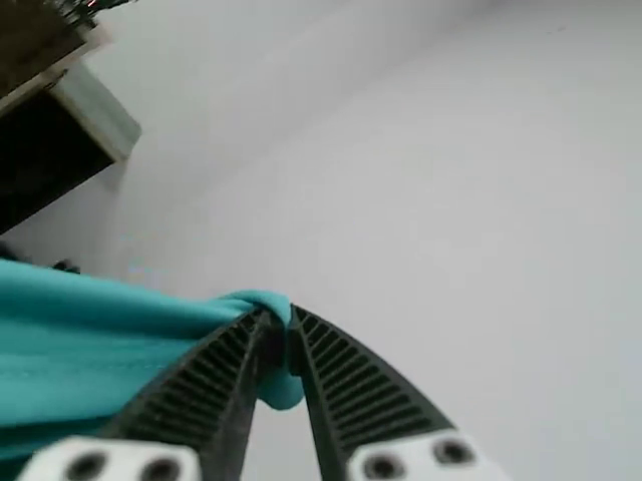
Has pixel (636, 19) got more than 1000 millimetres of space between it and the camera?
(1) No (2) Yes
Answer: (1)
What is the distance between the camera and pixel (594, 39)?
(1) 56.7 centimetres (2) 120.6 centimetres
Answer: (1)
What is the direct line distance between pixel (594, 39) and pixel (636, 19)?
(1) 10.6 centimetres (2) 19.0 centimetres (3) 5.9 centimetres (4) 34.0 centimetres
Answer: (3)
